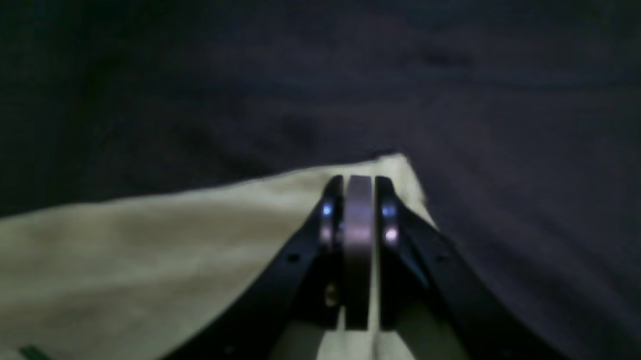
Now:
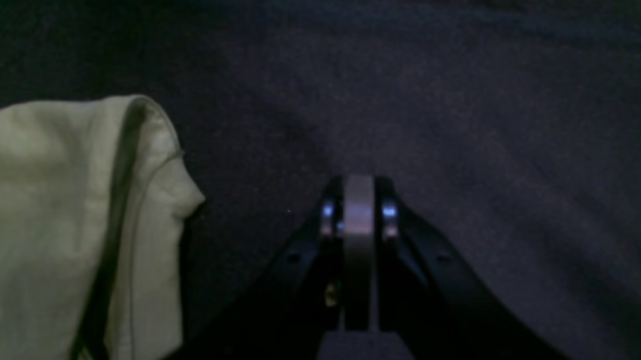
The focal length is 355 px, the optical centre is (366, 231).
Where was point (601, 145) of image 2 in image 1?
[571, 176]
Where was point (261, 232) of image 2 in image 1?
hidden
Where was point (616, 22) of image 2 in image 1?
[576, 61]
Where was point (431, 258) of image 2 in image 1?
on the gripper
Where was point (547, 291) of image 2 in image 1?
[531, 317]
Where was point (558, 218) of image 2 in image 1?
[536, 248]
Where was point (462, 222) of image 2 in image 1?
hidden
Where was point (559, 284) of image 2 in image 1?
[542, 310]
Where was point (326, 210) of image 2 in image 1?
on the gripper
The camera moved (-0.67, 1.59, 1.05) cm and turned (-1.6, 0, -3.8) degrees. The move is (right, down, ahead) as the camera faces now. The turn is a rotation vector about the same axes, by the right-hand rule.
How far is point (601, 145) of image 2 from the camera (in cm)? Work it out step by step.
In image 1: (571, 176)
Lens distortion: small
Without the rotation = (571, 176) rotated by (1.6, 0, 3.8) degrees = (575, 180)
Disparity in y = 180 - 145 = 35 px
Pixels from centre = 180 - 231 = -51 px
Depth = (focal length × move down - pixels from centre × move ahead) / disparity = (355 × 1.59 - (-51) × 1.05) / 35 = (564.45 - (-53.55)) / 35 = 618 / 35 = 17.7 cm
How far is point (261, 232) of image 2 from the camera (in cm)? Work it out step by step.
In image 1: hidden, so can't triangulate
Depth ≈ 15.8 cm
